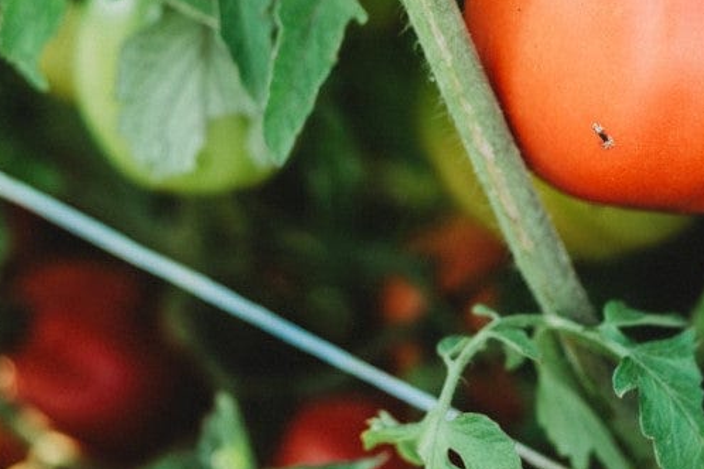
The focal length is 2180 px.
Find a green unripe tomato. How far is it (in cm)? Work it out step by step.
Pixel: (563, 211)
Edge pixels: (419, 140), (663, 240)
Apparent size = √((663 - 419)² + (240 - 140)²) = 264 px
Real size ≈ 5.8 cm
Distance = focal length · real size / apparent size = 2180 · 5.8 / 264 = 47.9 cm
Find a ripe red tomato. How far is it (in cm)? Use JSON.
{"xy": [675, 9], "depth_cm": 37.2}
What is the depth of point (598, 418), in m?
0.406
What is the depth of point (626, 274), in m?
0.486
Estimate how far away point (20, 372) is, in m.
0.590
